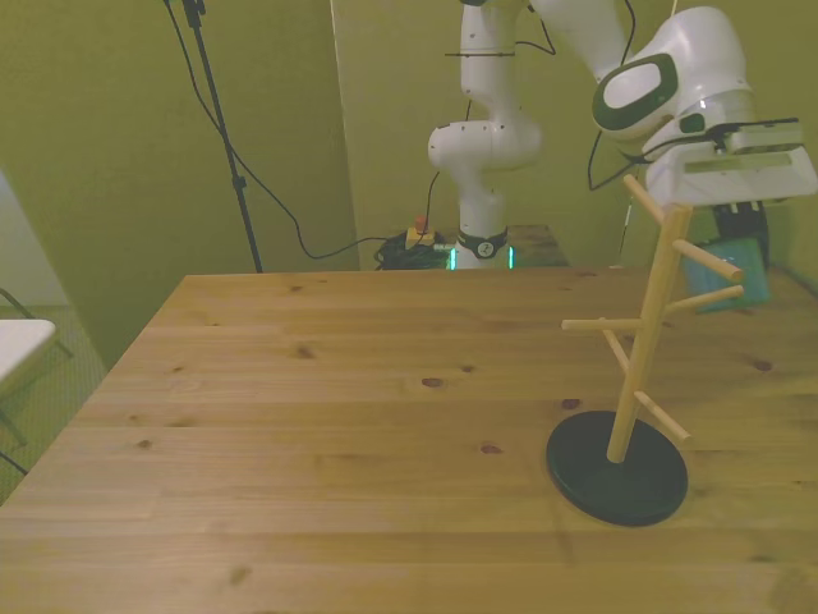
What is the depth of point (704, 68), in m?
0.601
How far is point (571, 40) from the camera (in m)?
0.780
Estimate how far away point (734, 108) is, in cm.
58.1
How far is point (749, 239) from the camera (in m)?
0.582
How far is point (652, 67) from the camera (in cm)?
62.6
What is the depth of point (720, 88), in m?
0.590
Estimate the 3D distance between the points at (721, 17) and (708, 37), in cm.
3.4
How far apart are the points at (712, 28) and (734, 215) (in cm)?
22.8
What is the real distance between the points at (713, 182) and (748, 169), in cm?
4.9
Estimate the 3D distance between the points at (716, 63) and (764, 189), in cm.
16.1
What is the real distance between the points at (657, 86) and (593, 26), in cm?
20.6
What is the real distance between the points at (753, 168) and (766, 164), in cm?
1.8
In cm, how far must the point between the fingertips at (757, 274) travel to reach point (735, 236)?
5.1
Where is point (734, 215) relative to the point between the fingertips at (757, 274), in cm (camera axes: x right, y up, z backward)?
-2.6, 6.9, -0.1
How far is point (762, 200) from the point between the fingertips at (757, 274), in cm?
9.0
